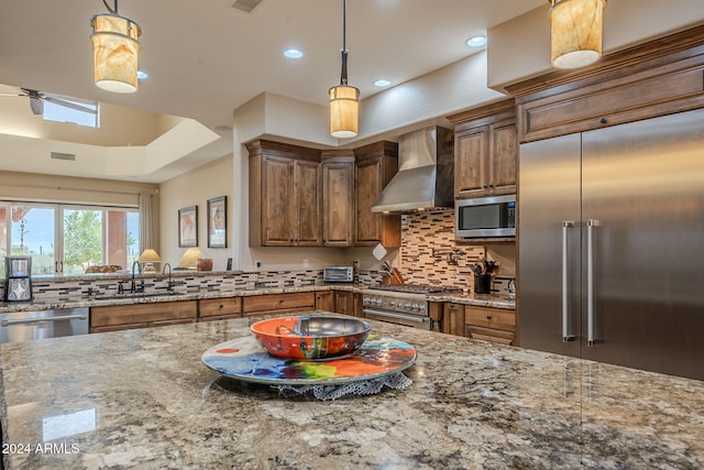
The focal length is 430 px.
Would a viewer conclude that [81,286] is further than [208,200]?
No

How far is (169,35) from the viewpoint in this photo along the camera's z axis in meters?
3.17

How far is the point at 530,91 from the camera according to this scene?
2.94m

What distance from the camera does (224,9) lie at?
2822mm

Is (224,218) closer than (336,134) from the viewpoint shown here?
No

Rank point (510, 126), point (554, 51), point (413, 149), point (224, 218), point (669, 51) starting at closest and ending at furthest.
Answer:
point (554, 51)
point (669, 51)
point (510, 126)
point (413, 149)
point (224, 218)

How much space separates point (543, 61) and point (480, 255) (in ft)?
5.81

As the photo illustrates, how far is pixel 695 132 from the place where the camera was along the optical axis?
2209mm

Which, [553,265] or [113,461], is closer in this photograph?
[113,461]

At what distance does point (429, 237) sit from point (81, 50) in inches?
137

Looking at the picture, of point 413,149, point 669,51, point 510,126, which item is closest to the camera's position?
point 669,51

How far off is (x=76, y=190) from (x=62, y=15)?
22.3ft

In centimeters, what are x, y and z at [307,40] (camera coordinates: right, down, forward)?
(-34, -149, 326)

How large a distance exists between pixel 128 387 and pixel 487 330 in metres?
2.67

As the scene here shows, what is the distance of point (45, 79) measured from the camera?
12.8 feet

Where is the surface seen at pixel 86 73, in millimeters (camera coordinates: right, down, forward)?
(-2368, -1441, 3799)

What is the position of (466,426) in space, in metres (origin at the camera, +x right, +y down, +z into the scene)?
(0.23, 0.38, 0.84)

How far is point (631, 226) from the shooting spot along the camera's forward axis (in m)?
2.42

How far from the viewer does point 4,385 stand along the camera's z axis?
3.65 feet

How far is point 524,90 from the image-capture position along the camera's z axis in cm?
297

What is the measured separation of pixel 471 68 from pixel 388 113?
3.23 ft

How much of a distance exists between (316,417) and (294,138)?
12.8ft

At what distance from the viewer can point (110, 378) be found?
1174mm
